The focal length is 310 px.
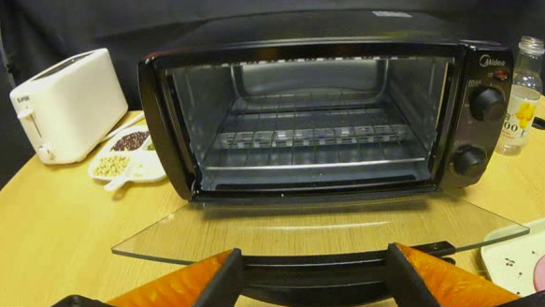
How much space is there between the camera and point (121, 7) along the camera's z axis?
0.496 meters

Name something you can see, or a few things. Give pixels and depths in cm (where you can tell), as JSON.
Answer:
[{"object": "white tray", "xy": [517, 250], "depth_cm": 19.8}, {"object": "white toaster", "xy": [69, 104], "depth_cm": 38.0}, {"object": "bottle", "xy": [523, 95], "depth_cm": 26.4}, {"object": "round counter", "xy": [30, 244]}, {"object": "wire rack", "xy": [315, 136]}]

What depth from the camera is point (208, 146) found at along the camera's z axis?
33.1 cm

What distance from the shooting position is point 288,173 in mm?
301

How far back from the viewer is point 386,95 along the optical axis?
0.399m

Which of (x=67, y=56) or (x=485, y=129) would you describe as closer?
(x=485, y=129)

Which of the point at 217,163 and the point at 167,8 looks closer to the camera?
the point at 217,163

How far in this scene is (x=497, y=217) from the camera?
24.0 cm

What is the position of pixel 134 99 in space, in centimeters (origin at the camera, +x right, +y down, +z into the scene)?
(-31.1, -12.7, 60.3)

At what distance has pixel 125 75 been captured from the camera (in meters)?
0.574

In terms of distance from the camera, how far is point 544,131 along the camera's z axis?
339 millimetres

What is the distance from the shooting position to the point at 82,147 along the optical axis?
0.414 metres

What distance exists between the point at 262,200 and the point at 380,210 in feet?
0.399

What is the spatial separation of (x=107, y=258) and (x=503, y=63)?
433 mm

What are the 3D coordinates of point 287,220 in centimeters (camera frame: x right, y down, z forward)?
(1.4, 7.8, 29.8)

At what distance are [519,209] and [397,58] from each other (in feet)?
0.777

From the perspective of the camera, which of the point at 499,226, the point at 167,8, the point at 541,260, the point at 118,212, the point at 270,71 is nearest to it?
the point at 541,260

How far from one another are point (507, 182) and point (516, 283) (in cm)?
15.6
